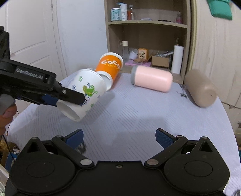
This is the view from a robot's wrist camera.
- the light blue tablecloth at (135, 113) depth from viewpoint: 24.2 cm
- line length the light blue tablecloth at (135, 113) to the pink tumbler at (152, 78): 11.3 cm
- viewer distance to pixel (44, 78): 8.8 cm
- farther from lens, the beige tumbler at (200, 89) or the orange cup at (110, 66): the orange cup
